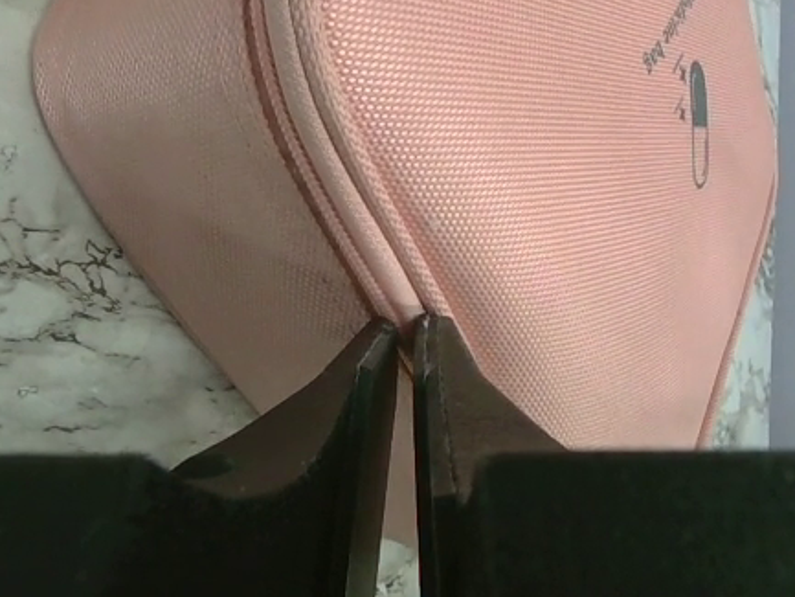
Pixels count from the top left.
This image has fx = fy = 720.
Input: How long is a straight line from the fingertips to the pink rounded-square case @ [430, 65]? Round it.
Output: 5 centimeters
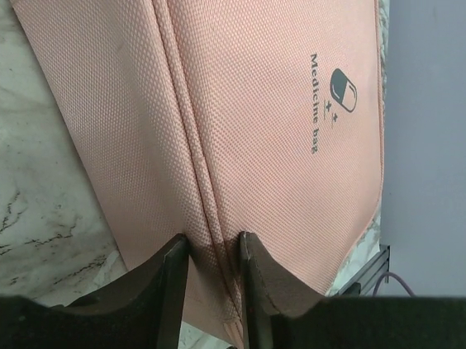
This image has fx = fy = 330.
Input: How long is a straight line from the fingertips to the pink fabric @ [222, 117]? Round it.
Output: 6 centimeters
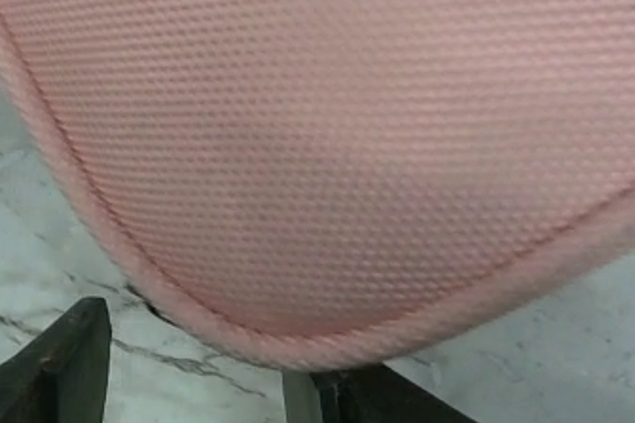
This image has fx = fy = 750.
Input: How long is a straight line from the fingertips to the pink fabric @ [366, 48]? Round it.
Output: 7 centimeters
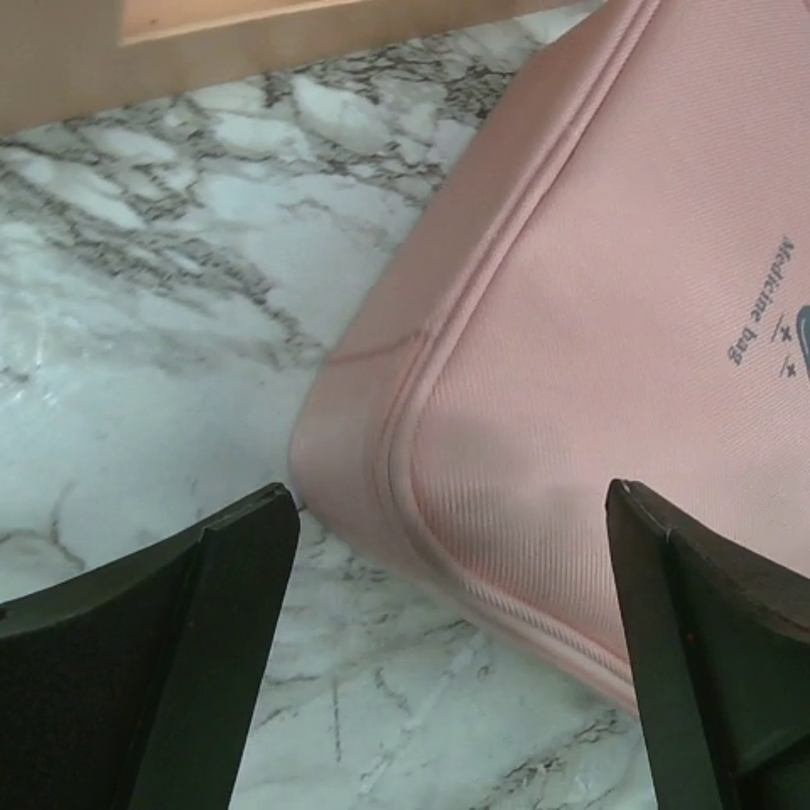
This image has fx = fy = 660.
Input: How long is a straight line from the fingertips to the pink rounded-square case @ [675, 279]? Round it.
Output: 11 centimeters
